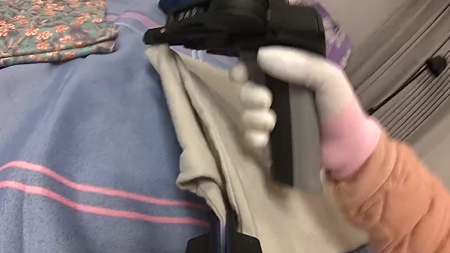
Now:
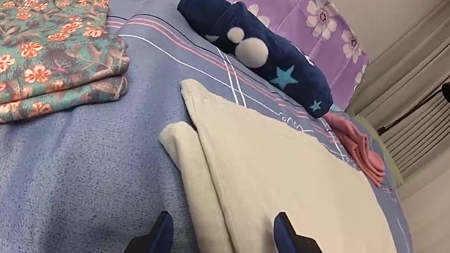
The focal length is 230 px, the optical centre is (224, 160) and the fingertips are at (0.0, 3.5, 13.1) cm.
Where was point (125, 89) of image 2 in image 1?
[116, 48]
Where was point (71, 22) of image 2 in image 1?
[83, 15]
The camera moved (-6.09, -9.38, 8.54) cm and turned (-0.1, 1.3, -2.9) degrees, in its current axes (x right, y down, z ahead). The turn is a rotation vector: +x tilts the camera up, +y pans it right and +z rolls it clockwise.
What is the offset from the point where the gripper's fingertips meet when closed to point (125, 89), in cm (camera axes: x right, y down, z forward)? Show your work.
Same point in image 1: (116, 48)
Lens distortion: too large to triangulate
Estimated depth ≈ 14.0 cm
Right of the camera ≈ -6.7 cm
Down from the camera ≈ -4.8 cm
From the fingertips = (right, down, depth) − fingertips = (-6.7, -4.8, 14.0) − (0.0, 3.5, 13.1) = (-6.7, -8.3, 0.9) cm
Between the fingers? no
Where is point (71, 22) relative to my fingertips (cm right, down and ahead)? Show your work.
Same point in image 1: (83, 15)
Lens distortion: too large to triangulate
Estimated depth ≈ 13.6 cm
Right of the camera ≈ -13.1 cm
Down from the camera ≈ -11.8 cm
From the fingertips = (right, down, depth) − fingertips = (-13.1, -11.8, 13.6) − (0.0, 3.5, 13.1) = (-13.1, -15.3, 0.5) cm
Between the fingers? no
